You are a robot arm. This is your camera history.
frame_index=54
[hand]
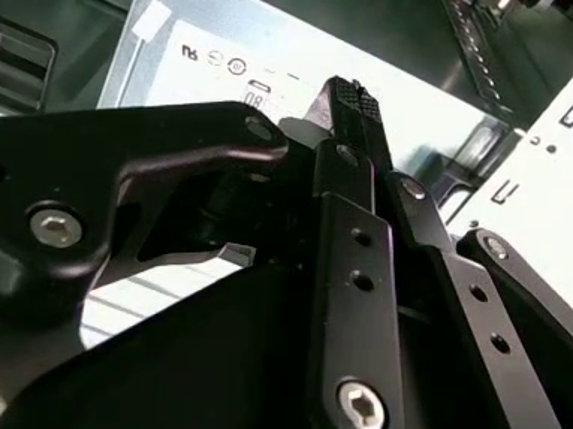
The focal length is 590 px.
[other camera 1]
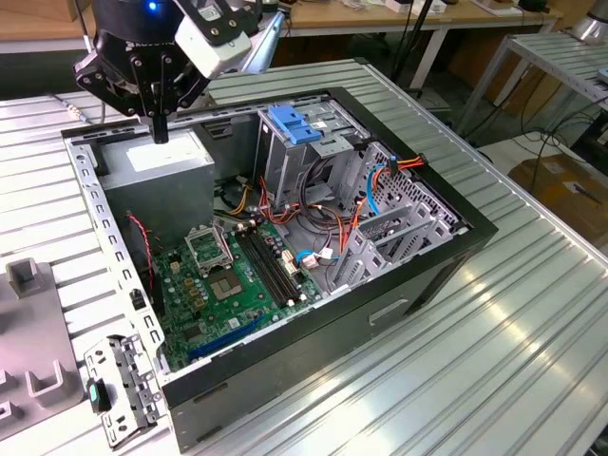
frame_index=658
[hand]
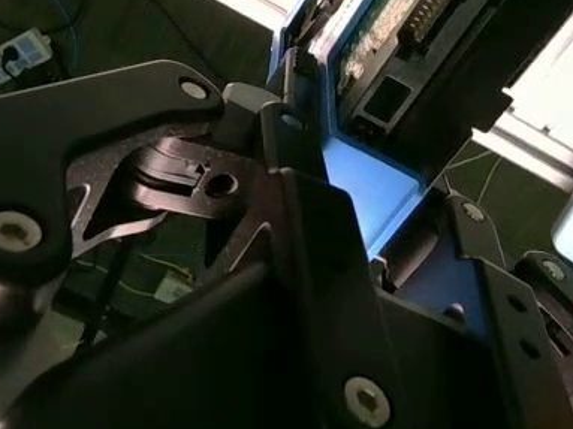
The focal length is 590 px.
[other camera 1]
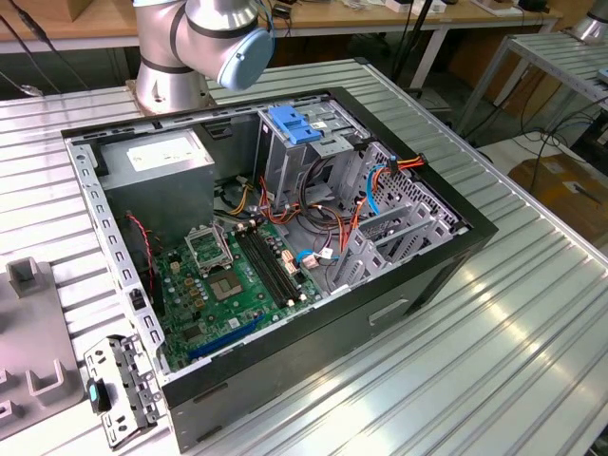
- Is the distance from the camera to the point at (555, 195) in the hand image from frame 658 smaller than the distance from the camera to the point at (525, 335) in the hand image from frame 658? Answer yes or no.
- no
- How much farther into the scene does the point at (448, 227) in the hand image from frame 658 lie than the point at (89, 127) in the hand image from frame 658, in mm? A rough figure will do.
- It's 33 millimeters deeper.
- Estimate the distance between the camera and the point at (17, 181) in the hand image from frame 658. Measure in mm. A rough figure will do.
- Somewhere near 74 millimeters.
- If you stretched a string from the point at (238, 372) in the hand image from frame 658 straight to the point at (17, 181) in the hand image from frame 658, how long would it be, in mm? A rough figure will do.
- Looks like 36 millimeters.
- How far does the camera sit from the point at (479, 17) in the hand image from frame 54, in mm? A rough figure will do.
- Roughly 309 millimeters from the viewpoint.
